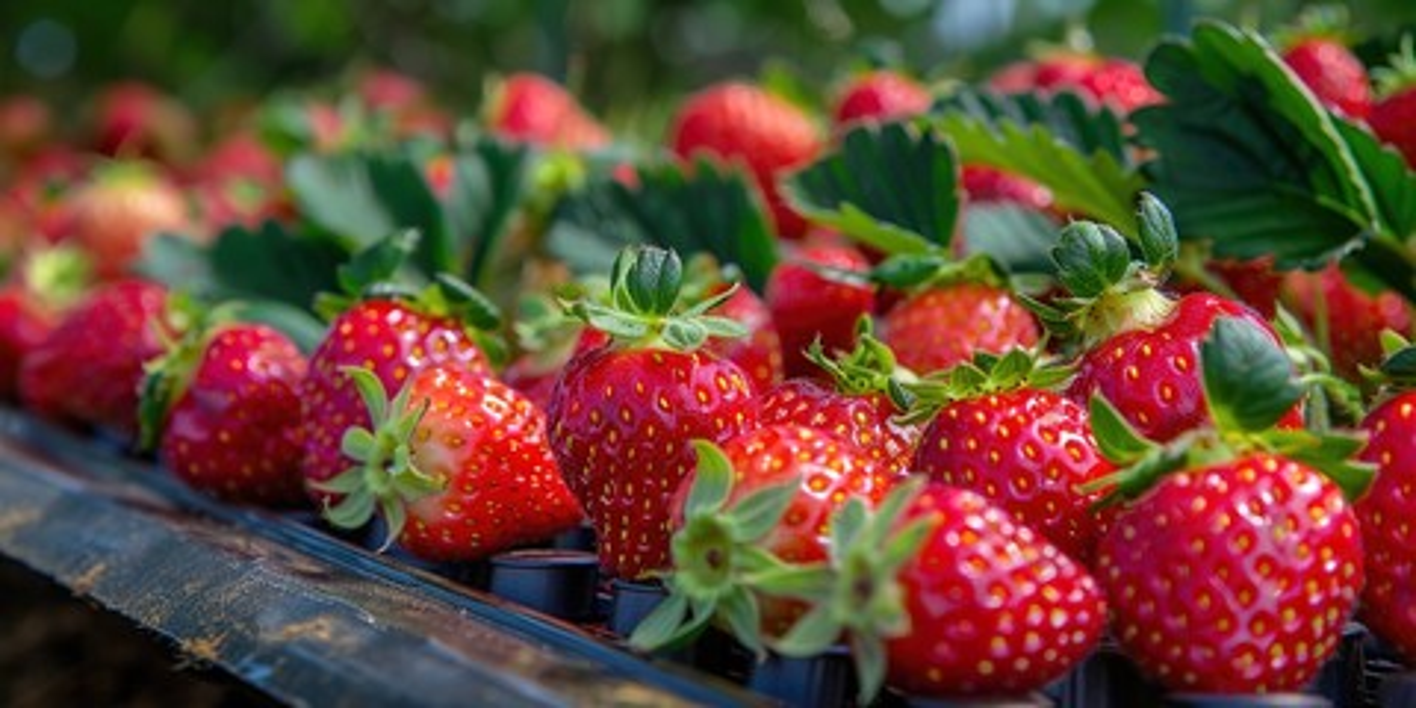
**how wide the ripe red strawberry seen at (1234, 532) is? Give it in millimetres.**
approximately 31 mm

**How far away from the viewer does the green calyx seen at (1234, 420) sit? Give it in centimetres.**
approximately 35.8 cm

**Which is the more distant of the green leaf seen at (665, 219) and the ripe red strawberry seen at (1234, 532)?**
the green leaf

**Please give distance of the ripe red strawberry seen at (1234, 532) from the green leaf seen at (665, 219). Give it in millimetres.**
approximately 216 mm

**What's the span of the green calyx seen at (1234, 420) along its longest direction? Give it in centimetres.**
approximately 3.4 cm

